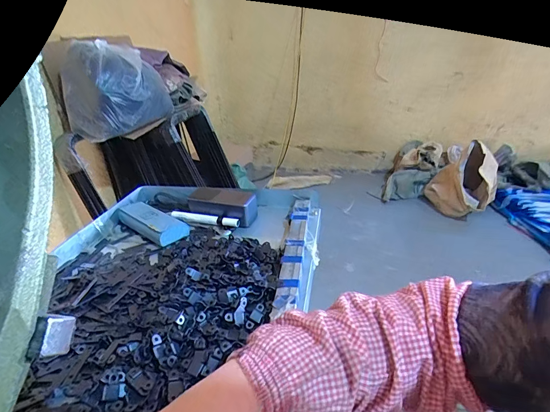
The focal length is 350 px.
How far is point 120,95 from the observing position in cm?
124.8

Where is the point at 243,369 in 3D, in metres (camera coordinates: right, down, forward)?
(-0.024, 0.124, 0.268)

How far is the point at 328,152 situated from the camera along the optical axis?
9.154 ft

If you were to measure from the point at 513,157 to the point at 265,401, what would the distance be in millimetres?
2770

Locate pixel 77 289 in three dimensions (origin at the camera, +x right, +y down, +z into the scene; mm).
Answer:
(-271, 115, 482)

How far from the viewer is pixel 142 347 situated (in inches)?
14.88

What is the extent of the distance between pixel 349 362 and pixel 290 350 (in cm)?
4.9

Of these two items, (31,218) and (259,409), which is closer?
(31,218)

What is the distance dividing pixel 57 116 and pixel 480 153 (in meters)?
2.19

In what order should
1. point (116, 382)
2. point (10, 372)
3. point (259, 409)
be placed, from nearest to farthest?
point (10, 372), point (259, 409), point (116, 382)

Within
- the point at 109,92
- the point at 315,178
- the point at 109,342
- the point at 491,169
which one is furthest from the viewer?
the point at 315,178

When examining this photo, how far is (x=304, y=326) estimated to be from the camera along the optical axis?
0.31m

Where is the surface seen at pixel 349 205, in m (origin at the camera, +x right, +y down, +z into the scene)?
(0.503, -0.006, 2.362)

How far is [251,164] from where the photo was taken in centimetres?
277.0

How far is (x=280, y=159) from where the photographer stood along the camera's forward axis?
278.4cm

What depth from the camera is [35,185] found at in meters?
0.19

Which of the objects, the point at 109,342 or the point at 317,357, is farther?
the point at 109,342

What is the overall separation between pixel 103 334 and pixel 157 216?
0.28m

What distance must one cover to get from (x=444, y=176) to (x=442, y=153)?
14.20 inches

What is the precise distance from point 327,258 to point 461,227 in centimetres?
92.1

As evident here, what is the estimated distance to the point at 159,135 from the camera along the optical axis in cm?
152.7

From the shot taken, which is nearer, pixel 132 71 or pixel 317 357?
pixel 317 357

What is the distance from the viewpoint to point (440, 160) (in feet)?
8.11
